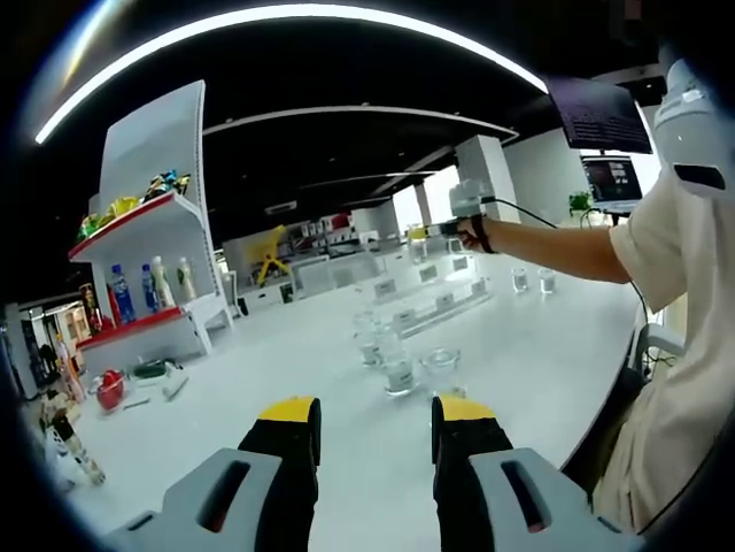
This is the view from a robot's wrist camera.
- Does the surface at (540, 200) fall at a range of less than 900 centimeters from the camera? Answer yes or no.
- Yes
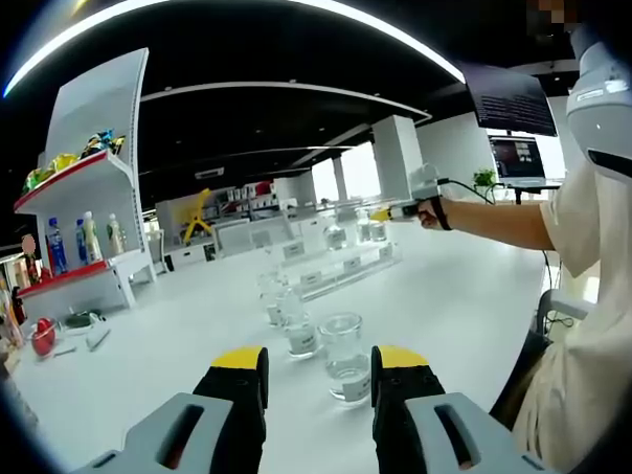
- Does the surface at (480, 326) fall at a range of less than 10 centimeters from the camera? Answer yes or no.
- No
